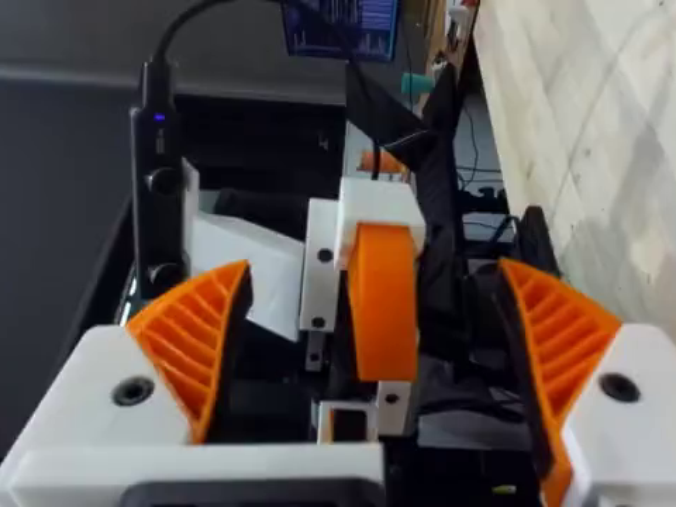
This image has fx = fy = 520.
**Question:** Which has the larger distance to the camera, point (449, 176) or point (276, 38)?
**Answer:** point (276, 38)

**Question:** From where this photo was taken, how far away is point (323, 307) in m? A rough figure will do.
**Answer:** 0.3

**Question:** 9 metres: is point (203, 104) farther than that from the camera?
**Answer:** no

